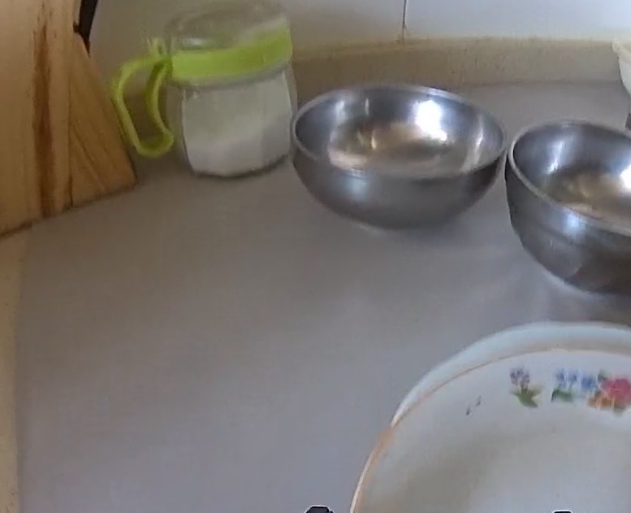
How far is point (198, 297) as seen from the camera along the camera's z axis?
302 mm

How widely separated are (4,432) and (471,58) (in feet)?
1.45

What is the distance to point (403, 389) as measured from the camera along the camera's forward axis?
0.812 feet

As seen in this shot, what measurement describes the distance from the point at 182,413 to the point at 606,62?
510mm

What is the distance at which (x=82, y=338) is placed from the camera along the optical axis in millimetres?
286

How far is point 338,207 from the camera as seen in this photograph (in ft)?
1.02

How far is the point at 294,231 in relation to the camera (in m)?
0.34

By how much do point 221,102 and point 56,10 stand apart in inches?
4.60

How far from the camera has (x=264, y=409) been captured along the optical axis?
0.800 ft

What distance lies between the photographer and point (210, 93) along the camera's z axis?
1.147 ft

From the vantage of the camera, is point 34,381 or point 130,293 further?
point 130,293

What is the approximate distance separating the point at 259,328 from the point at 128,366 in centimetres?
6.4

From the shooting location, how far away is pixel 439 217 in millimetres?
310

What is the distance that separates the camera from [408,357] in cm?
26.2

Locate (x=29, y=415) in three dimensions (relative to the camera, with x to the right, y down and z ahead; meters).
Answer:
(-0.134, 0.064, 0.250)

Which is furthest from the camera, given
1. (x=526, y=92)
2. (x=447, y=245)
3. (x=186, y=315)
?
(x=526, y=92)

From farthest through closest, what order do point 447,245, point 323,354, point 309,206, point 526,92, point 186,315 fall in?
point 526,92 → point 309,206 → point 447,245 → point 186,315 → point 323,354

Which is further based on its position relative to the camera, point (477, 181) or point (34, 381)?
point (477, 181)

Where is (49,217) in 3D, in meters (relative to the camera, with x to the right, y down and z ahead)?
(-0.177, -0.033, 0.375)

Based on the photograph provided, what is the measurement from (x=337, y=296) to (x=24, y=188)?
0.714ft

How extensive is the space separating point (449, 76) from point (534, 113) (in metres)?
0.08

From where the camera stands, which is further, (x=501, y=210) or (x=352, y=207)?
(x=501, y=210)

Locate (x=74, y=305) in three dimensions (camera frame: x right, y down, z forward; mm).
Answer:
(-129, 20, 306)
